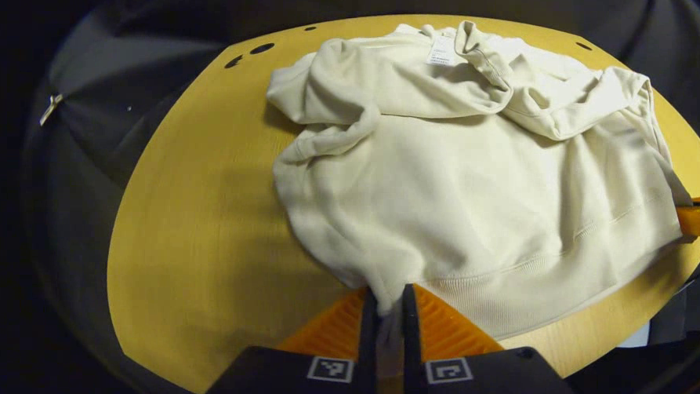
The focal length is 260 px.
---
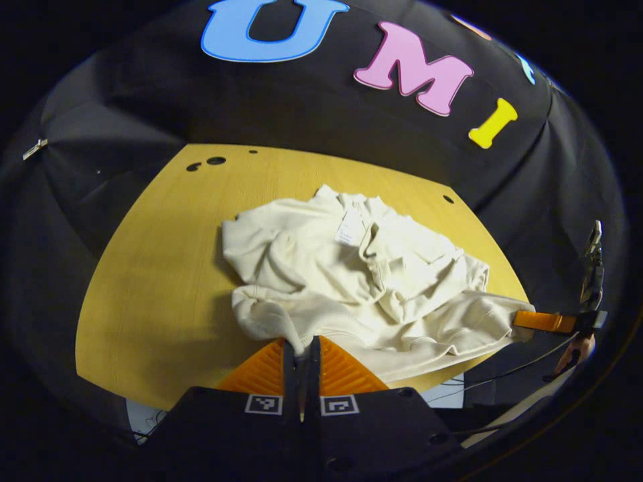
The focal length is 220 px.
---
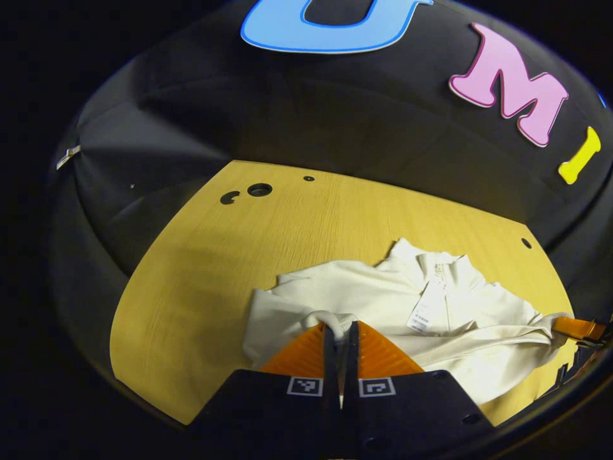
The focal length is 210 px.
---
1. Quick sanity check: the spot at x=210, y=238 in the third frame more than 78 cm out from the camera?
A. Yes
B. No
B. No
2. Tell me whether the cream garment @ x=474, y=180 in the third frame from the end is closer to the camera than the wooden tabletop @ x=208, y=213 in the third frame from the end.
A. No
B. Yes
B. Yes
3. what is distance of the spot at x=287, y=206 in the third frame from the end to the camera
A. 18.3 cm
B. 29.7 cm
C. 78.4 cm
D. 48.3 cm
A. 18.3 cm
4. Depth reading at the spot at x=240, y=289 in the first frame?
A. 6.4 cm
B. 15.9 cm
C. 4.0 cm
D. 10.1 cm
B. 15.9 cm
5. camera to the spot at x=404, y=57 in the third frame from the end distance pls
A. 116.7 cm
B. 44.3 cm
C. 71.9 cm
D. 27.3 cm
D. 27.3 cm
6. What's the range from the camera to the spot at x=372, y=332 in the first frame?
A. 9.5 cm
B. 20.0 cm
A. 9.5 cm
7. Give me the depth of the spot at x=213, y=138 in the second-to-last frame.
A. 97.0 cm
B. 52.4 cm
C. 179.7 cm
B. 52.4 cm
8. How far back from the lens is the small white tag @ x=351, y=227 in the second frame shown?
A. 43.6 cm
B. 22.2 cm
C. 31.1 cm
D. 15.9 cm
A. 43.6 cm
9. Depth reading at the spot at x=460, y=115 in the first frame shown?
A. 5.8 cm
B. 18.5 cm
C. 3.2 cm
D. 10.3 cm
B. 18.5 cm
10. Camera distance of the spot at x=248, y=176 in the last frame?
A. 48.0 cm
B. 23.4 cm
A. 48.0 cm
